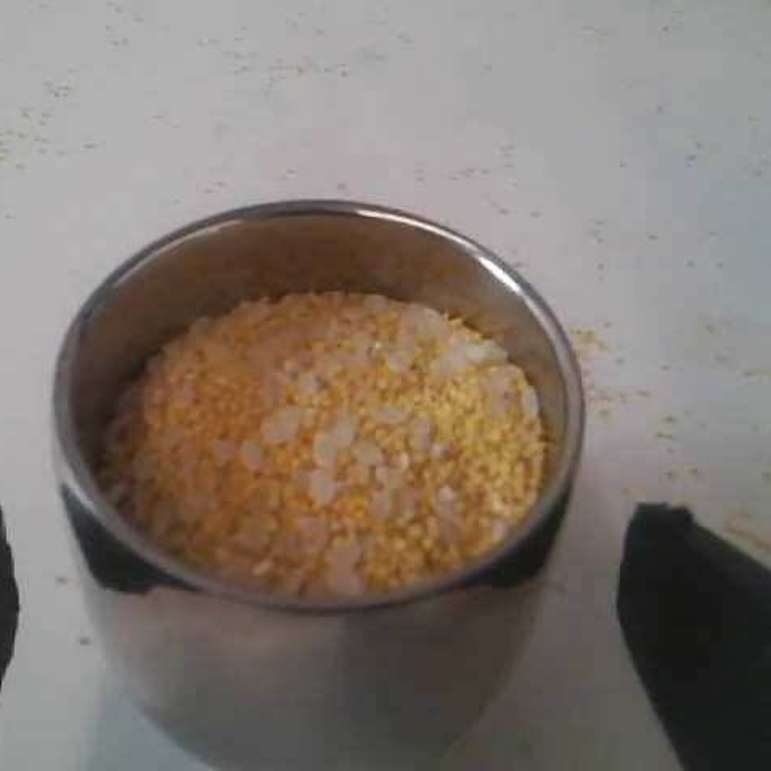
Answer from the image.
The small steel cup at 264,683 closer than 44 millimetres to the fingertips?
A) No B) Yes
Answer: B) Yes
